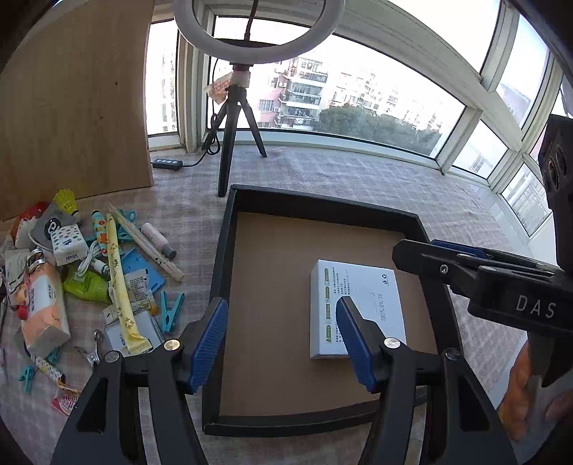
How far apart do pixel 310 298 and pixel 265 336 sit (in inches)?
3.06

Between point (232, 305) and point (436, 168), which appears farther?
point (436, 168)

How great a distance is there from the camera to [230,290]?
267mm

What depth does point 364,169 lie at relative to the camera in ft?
1.700

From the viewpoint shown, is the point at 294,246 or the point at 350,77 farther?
the point at 350,77

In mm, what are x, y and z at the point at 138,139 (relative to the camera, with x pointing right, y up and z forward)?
(-243, 173, 282)

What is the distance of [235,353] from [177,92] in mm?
487

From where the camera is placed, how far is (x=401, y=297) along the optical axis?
30.9cm

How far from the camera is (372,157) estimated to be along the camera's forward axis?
0.577m

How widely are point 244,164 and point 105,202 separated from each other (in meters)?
0.294

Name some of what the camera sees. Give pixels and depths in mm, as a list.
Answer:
- tray [222,250]: 248 mm

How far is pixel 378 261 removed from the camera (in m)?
0.341

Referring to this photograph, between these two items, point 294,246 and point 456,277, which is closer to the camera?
point 456,277

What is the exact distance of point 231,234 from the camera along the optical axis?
11.47 inches

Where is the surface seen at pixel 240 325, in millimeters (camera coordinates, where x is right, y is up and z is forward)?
(-50, -98, 243)

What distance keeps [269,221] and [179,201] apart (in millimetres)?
157

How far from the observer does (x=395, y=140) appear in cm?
59.4

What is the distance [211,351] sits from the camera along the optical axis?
0.081m
